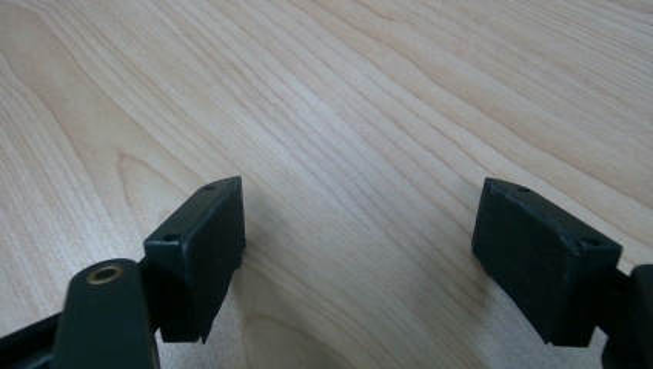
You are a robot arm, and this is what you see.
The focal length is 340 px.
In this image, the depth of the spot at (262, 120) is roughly 0.130 metres.
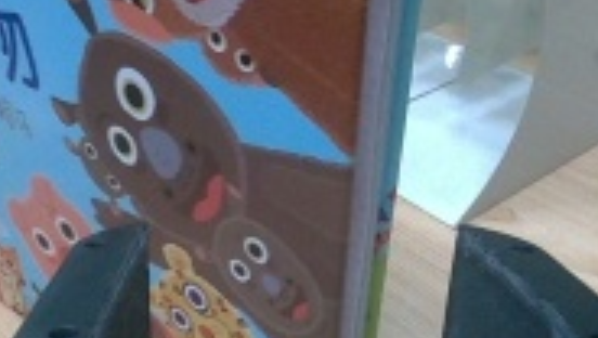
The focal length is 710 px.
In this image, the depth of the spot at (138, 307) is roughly 0.091 metres.
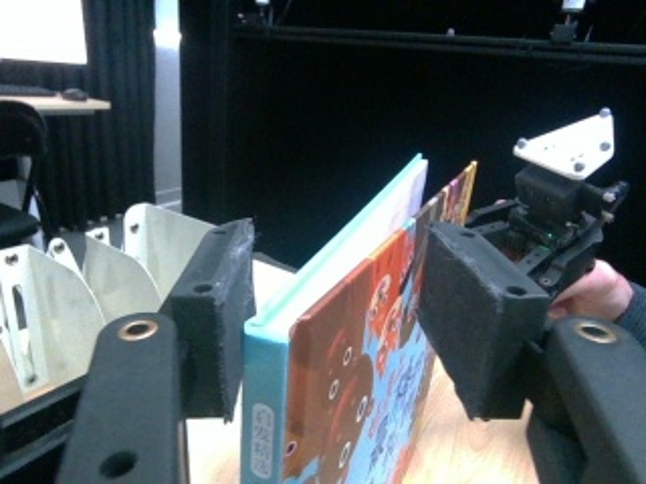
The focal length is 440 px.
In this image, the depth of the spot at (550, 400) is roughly 0.066 metres.
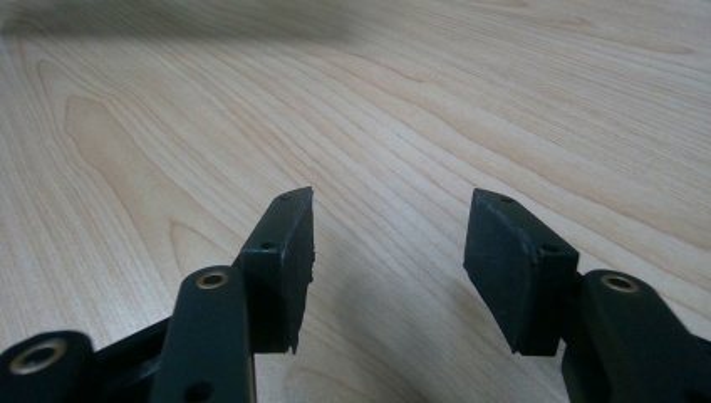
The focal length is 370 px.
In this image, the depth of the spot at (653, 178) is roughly 0.134 metres.
